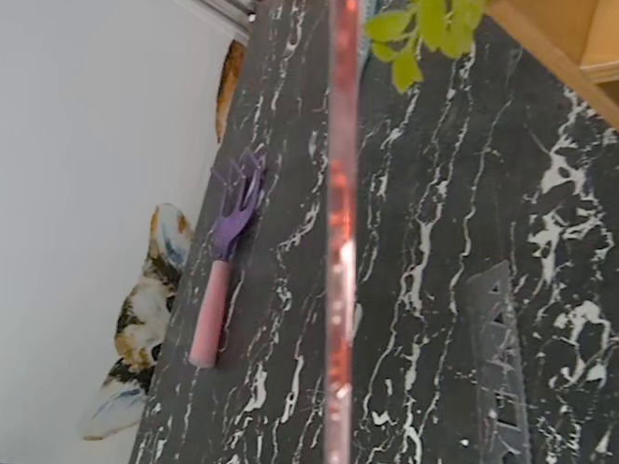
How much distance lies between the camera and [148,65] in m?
0.824

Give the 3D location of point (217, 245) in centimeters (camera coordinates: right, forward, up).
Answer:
(-9.8, 68.9, -1.8)

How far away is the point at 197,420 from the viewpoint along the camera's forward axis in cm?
62.6

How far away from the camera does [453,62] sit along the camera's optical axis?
0.479m

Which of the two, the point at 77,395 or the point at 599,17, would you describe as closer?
the point at 599,17

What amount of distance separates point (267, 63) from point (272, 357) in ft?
1.160

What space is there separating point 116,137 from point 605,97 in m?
0.634

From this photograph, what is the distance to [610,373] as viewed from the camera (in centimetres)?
29.8

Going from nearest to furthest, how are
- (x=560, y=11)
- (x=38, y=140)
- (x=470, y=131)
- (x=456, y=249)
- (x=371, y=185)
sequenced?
1. (x=560, y=11)
2. (x=456, y=249)
3. (x=470, y=131)
4. (x=371, y=185)
5. (x=38, y=140)

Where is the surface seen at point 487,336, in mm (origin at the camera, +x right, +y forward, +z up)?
(106, 366, -59)

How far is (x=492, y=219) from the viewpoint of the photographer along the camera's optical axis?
0.396m

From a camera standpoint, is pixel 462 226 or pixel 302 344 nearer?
pixel 462 226

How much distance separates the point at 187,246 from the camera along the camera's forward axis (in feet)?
2.798

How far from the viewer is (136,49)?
2.673ft

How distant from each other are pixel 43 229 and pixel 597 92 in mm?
647

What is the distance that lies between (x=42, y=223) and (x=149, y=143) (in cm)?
16.0

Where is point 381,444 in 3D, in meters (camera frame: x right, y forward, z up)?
(0.049, 0.407, -0.135)

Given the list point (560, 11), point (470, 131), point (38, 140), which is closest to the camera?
point (560, 11)

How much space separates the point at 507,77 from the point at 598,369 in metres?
0.201

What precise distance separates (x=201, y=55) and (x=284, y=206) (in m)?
0.328

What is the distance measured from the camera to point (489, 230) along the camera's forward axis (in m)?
0.394

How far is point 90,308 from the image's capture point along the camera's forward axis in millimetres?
785

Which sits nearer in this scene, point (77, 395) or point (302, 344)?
point (302, 344)
